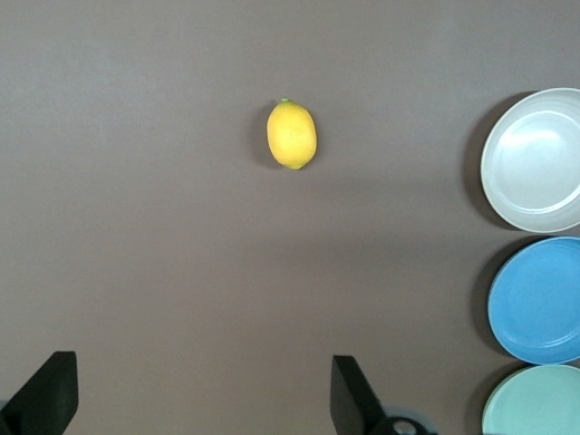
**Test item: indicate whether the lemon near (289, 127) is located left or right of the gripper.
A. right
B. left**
A.

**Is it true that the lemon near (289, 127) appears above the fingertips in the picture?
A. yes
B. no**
A.

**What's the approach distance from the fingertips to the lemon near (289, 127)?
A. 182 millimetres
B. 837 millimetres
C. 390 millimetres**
C.

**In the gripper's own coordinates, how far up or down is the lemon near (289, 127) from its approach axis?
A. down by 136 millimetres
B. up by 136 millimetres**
B.

